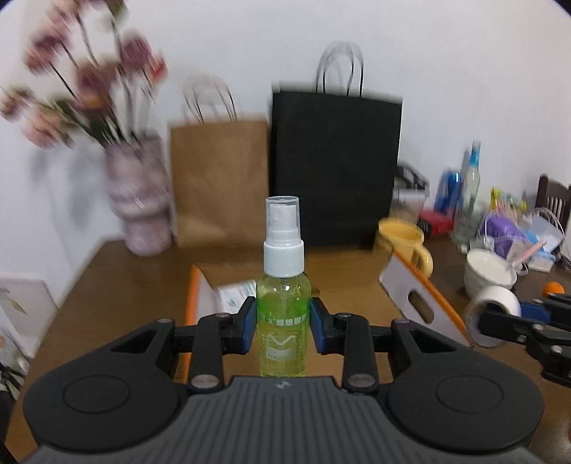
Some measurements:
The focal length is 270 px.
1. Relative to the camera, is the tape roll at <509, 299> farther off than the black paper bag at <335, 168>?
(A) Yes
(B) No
B
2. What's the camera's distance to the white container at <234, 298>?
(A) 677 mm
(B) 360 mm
B
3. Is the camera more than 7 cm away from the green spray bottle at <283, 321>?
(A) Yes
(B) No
A
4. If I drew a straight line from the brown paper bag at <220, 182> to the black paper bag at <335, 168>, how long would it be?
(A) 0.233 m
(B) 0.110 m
A
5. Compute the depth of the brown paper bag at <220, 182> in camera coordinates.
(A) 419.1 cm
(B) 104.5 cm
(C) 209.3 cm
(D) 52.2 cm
D
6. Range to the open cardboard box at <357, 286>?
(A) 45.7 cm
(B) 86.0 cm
A
